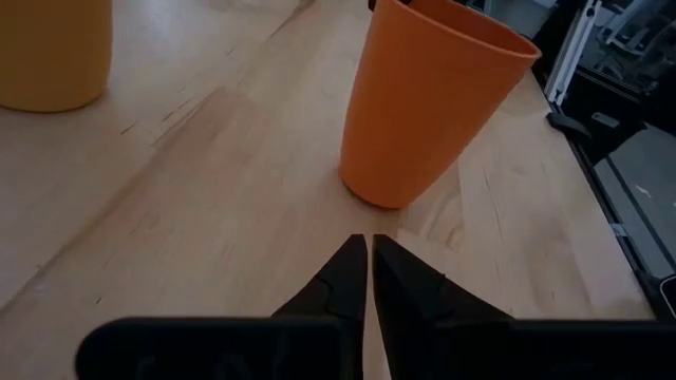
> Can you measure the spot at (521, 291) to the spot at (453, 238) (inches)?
2.0 in
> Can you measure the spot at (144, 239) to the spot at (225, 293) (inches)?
1.7 in
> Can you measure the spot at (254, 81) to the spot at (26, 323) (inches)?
7.5 in
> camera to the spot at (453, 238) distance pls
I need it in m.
0.218 m
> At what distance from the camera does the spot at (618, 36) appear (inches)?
134.1 in
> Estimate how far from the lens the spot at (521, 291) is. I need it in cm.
20.7 cm
